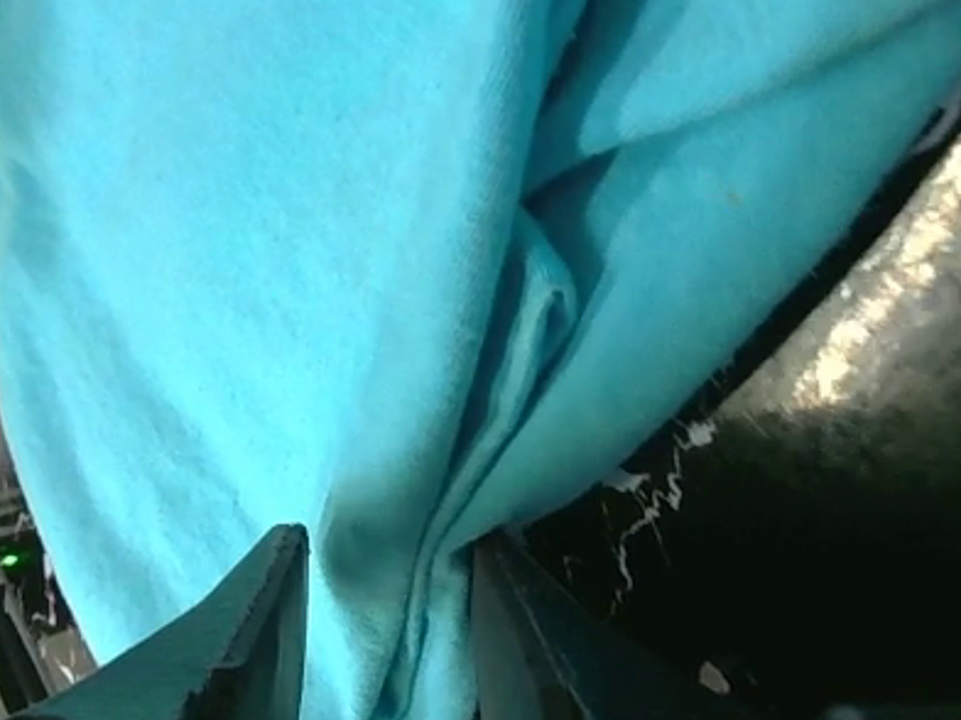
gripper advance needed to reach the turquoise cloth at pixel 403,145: 2.1 centimetres.
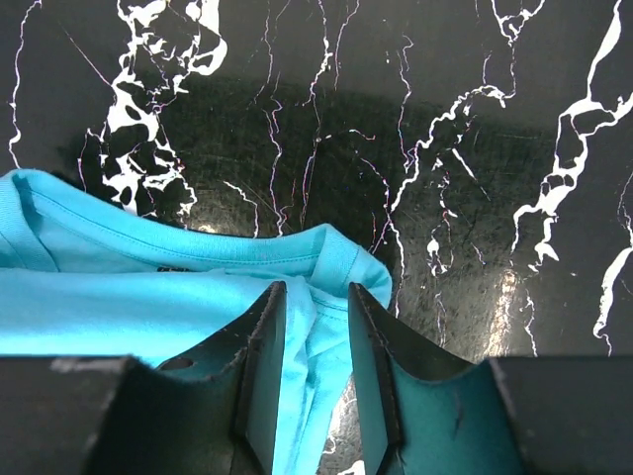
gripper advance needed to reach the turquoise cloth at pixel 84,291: 1.8 centimetres.
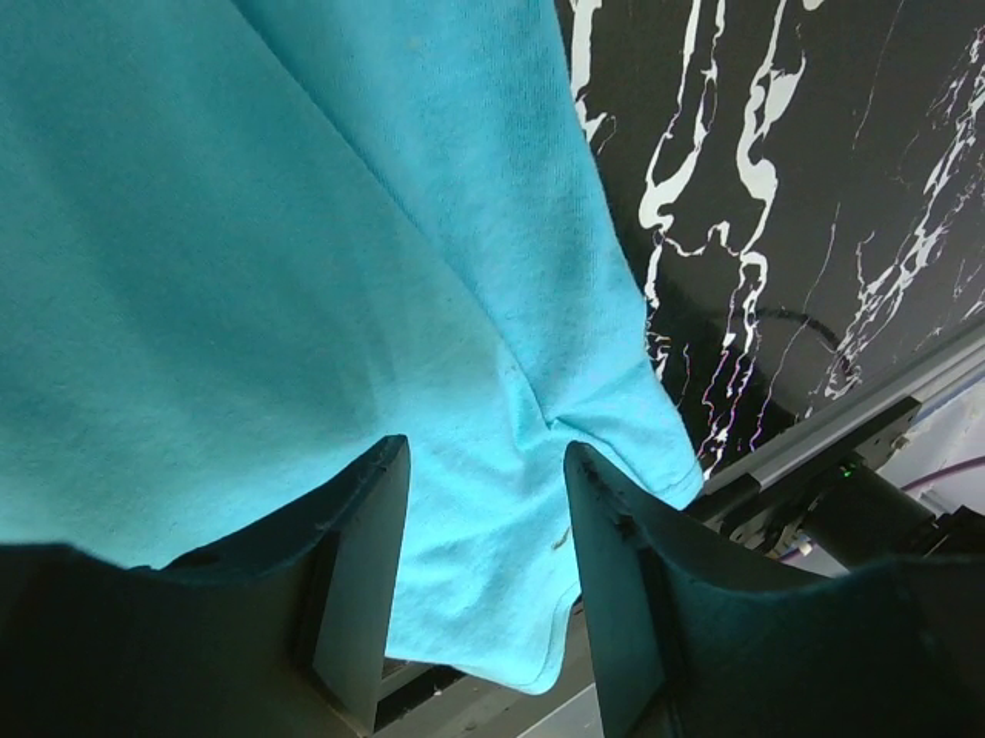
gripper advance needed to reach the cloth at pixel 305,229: 1.7 centimetres.
